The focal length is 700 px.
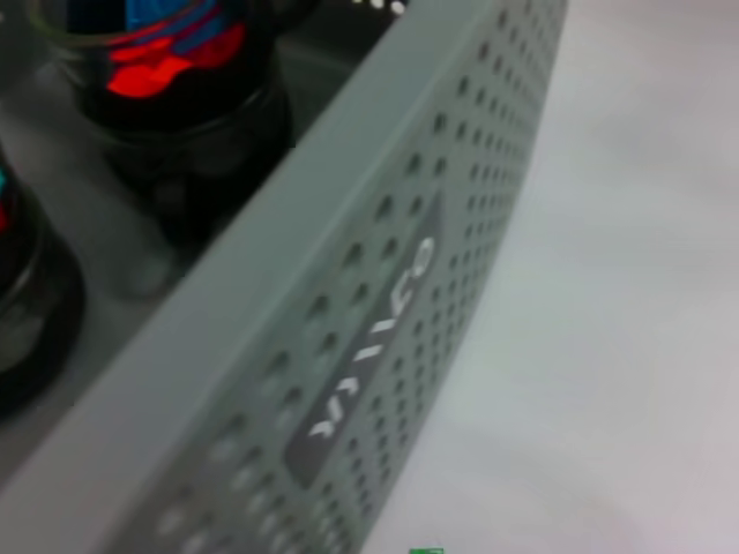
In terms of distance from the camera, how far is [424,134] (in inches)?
4.57

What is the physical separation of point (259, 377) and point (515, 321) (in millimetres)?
165

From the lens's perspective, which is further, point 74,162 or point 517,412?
point 74,162

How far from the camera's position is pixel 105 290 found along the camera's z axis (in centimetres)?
26.2

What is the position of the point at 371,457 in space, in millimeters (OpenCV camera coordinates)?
(2, 41, 164)

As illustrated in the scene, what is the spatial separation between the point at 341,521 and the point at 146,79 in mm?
148

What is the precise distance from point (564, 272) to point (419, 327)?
4.37 inches

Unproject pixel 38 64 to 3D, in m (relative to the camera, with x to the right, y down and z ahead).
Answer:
(-0.150, -0.101, 0.329)

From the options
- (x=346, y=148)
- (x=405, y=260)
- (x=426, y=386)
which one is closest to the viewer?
(x=346, y=148)

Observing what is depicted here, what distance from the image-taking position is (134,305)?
25.7cm

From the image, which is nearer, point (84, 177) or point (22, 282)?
point (22, 282)

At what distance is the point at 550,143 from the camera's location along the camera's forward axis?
293 mm

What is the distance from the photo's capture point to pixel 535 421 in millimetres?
221

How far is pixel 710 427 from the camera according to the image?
216mm

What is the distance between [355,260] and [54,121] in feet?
0.855

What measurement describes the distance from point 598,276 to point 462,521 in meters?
0.102

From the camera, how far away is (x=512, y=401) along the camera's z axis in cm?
22.6

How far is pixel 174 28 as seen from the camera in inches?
8.53

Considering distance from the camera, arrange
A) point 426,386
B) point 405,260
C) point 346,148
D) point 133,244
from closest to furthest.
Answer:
1. point 346,148
2. point 405,260
3. point 426,386
4. point 133,244

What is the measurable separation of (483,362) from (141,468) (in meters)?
0.182

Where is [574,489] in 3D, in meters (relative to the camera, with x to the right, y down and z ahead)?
(0.062, 0.061, 0.208)

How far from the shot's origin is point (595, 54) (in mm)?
323

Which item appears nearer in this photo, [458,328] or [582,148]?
[458,328]
